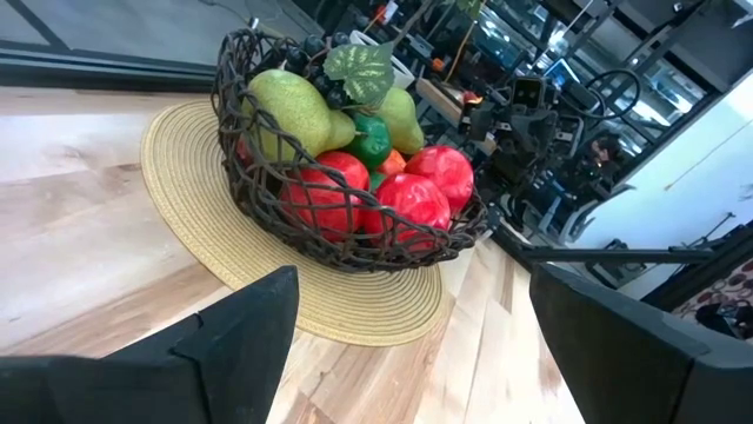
**How far away along the pointing direction is the green fruit at (x=395, y=111) from the gripper fingertips? Roughly is fine.**
38 centimetres

**sideways move needed to align with the red round fruit at (x=440, y=164)? Roughly is fine.**
right: 5 centimetres

**Relative to the gripper, is the red pepper at (x=331, y=218) on the left?**
yes

